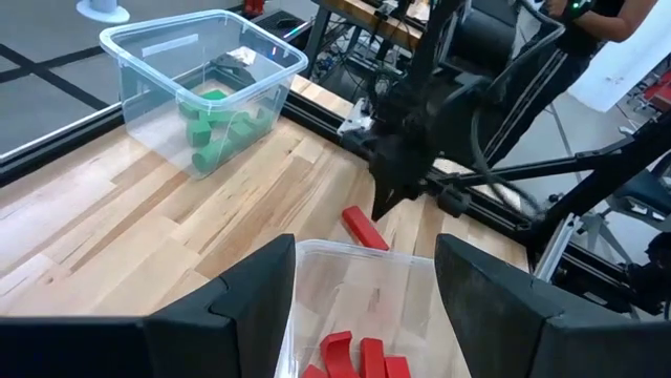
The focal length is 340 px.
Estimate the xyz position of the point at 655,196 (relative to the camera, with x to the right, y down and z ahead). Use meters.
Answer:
(1.940, 0.030, 2.050)

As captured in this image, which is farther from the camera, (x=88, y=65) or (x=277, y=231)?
(x=88, y=65)

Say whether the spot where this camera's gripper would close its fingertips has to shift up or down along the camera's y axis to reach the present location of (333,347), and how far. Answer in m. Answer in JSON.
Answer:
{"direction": "down", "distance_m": 0.157}

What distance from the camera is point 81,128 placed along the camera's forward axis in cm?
46.7

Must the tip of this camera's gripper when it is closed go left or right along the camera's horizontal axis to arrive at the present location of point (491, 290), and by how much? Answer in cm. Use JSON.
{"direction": "right", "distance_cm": 2.4}

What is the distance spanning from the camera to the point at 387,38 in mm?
1530

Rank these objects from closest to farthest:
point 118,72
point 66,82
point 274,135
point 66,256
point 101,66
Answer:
1. point 66,256
2. point 118,72
3. point 274,135
4. point 66,82
5. point 101,66

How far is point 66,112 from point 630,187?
3138 mm

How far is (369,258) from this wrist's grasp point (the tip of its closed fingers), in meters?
0.228

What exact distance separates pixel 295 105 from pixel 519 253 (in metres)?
0.538

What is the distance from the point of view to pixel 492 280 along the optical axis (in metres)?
0.074

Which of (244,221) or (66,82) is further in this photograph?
(66,82)

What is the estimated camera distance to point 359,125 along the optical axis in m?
0.723

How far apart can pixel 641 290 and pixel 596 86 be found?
4984 mm

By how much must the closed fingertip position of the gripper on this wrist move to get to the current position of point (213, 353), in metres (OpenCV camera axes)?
(-0.029, 0.005, -0.059)

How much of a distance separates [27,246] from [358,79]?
2.451 metres

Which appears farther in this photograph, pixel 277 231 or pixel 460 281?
pixel 277 231

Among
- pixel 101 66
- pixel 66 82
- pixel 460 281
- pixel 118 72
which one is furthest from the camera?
pixel 101 66

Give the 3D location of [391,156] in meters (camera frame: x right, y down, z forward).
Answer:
(0.059, -0.038, 0.374)

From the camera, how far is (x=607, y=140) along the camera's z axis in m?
4.303

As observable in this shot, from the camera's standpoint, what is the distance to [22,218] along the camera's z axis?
1.230ft

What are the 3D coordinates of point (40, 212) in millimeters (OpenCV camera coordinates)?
(-342, 24, 386)

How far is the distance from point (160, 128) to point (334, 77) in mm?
2160

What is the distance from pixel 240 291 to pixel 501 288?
0.054 m

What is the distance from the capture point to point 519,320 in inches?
2.59

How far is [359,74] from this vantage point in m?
2.574

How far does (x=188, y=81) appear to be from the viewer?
584 mm
